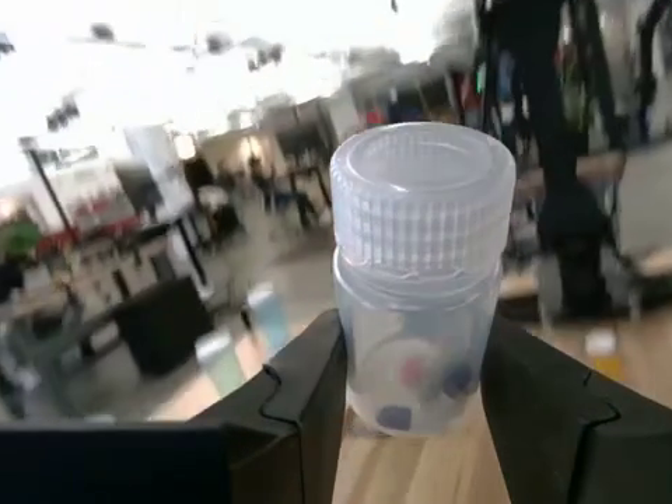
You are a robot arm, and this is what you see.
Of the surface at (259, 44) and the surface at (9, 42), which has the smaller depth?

The surface at (9, 42)

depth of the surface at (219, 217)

About 5.01 m

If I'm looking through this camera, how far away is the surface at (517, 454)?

About 0.08 m

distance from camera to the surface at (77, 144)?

About 4.11 m

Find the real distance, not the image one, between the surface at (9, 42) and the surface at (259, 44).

About 2.01 m

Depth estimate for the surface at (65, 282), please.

About 3.62 m

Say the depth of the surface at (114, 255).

About 3.98 m

